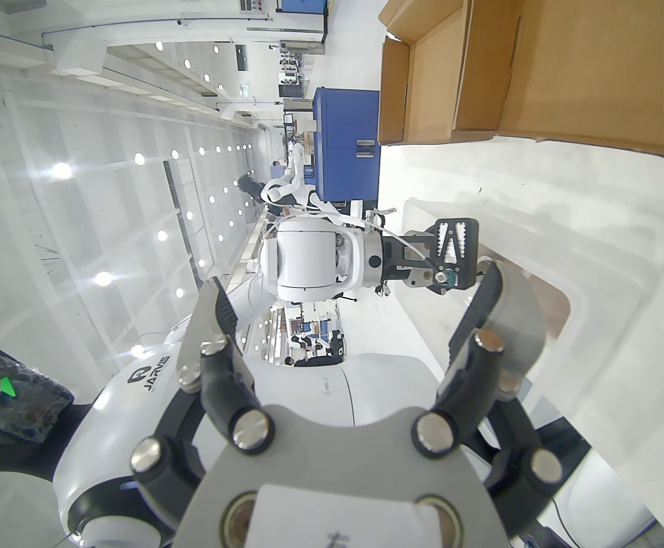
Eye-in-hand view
How far does point (262, 367) lie from the point of view of this shot? Roughly is fine.
=> 0.5 m.
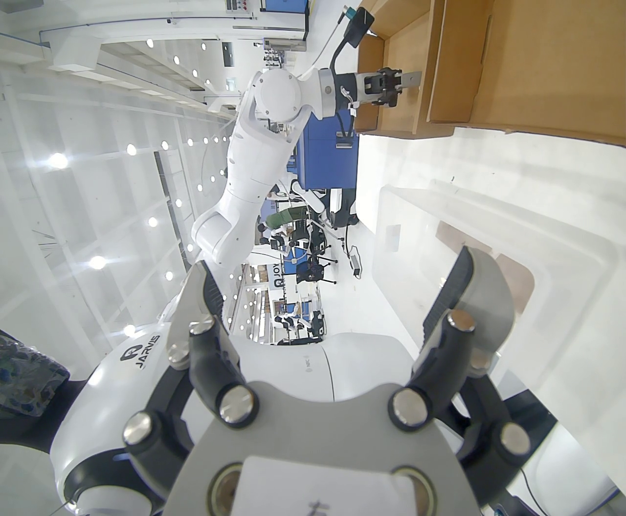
How far does point (310, 17) lie from the point of view of this shot? Roughly is fine.
=> 4.5 m.
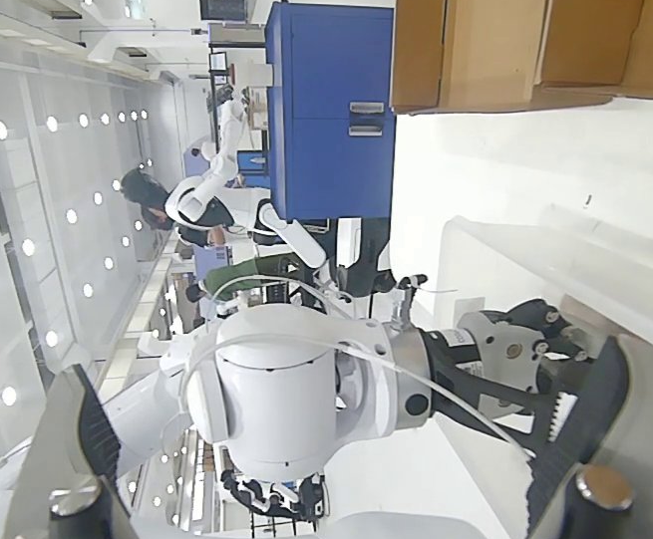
How far does point (400, 389) lie from the point of view of this shot? Roughly is fine.
=> 0.3 m.
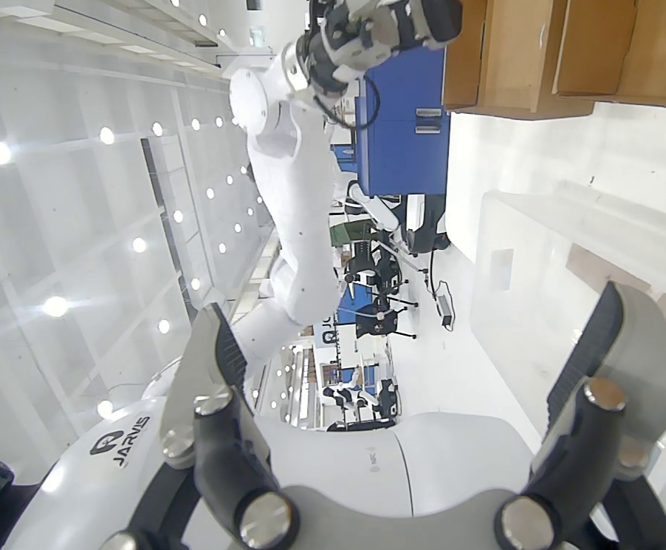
How far does point (518, 86) lie from the point of view of this shot? Roughly is fine.
=> 0.5 m.
